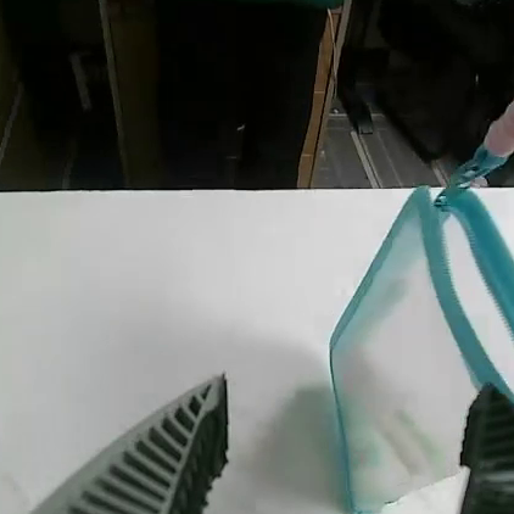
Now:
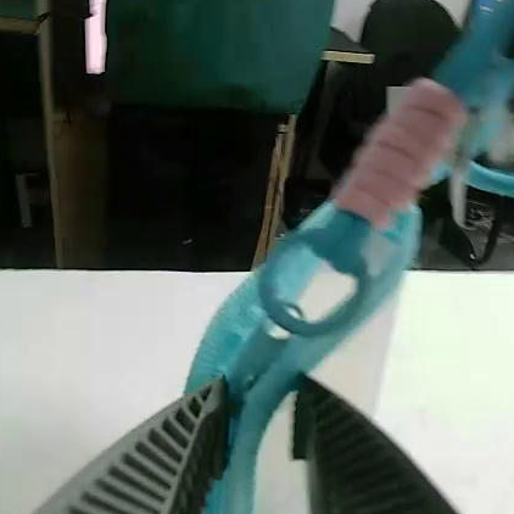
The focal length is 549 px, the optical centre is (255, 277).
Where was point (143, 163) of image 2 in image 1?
[198, 58]
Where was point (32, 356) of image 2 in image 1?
[123, 271]
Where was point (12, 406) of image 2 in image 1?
[114, 313]
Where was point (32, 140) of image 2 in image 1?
[85, 19]
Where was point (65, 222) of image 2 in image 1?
[125, 113]
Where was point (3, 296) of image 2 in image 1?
[93, 217]
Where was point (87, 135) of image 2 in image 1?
[142, 26]
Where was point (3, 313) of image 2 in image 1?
[96, 233]
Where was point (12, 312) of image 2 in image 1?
[103, 232]
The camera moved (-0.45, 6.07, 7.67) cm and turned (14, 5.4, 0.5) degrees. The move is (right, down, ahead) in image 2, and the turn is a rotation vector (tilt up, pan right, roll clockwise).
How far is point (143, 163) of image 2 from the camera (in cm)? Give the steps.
In image 1: (198, 58)
Lens distortion: small
With the camera's turn undone = (198, 58) rotated by (-14, -5.4, -0.5) degrees = (149, 201)
Parallax in y = 201 - 163 = 38 px
Pixels from centre = 201 - 277 = -76 px
Depth = (focal length * move down - pixels from centre * move ahead) / parallax = (549 * 6.07 - (-76) * 7.67) / 38 = (3332.43 - (-582.92)) / 38 = 3915.35 / 38 = 103.0 cm
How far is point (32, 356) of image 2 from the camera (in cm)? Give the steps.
In image 1: (123, 271)
Lens distortion: small
With the camera's turn undone = (123, 271) rotated by (-14, -5.4, -0.5) degrees = (62, 411)
Parallax in y = 411 - 356 = 55 px
Pixels from centre = 411 - 277 = 134 px
Depth = (focal length * move down - pixels from centre * move ahead) / parallax = (549 * 6.07 - 134 * 7.67) / 55 = (3332.43 - 1027.78) / 55 = 2304.65 / 55 = 41.9 cm
